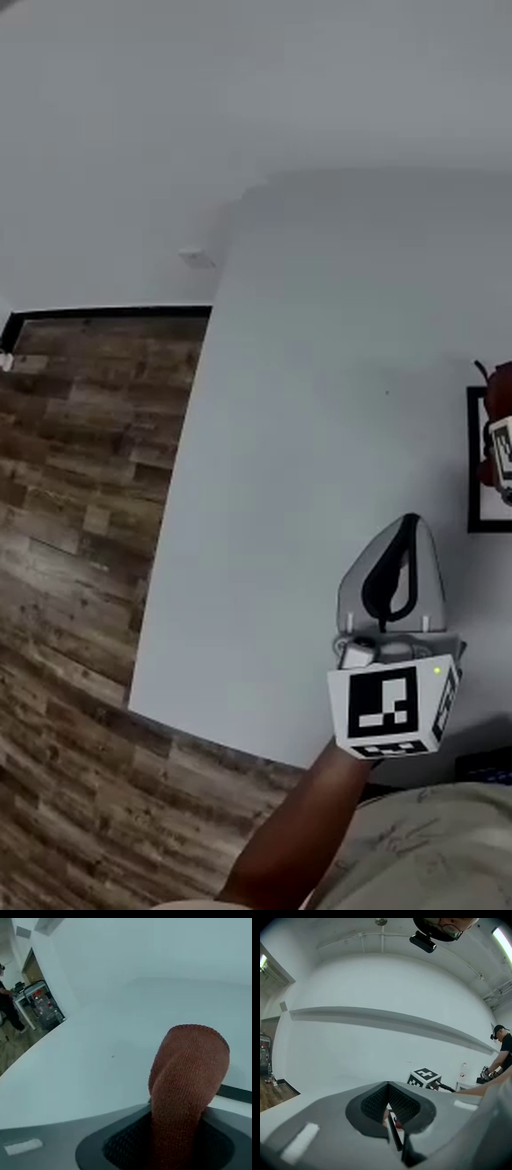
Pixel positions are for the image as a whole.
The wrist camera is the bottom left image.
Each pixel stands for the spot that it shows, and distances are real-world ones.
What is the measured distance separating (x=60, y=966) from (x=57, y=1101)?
1.794m

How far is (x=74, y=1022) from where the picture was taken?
17.05 inches

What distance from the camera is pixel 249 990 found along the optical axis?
279 mm

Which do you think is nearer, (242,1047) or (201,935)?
(242,1047)

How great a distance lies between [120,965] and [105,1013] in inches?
23.25

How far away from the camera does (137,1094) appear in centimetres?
18.5

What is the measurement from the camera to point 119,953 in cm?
77.1

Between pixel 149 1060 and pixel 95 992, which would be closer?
pixel 149 1060

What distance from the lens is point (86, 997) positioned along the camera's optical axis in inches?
58.86

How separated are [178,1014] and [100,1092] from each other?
8.86 inches

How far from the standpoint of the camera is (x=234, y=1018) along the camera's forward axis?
0.217 meters

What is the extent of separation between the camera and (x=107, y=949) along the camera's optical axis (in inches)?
32.26

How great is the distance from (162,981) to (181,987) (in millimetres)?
117

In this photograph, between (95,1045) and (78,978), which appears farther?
(78,978)

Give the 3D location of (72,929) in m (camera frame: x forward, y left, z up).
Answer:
(0.959, 0.514, 0.911)

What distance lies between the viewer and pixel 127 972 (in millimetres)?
821

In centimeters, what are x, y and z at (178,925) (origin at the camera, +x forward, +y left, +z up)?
(42.0, -17.5, 49.1)
